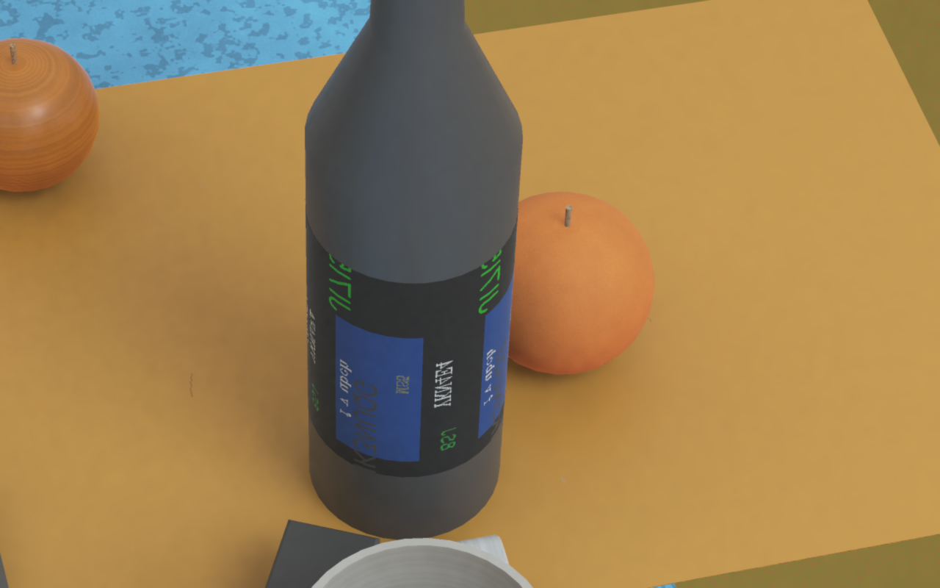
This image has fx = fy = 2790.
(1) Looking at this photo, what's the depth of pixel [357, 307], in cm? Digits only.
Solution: 98.9
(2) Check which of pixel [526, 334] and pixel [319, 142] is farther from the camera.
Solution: pixel [526, 334]
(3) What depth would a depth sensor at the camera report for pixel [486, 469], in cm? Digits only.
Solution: 107.8
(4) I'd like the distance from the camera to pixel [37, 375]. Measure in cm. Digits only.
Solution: 113.2
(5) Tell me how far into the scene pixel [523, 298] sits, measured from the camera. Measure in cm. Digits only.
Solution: 109.7
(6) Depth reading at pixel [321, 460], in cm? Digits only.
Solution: 107.6
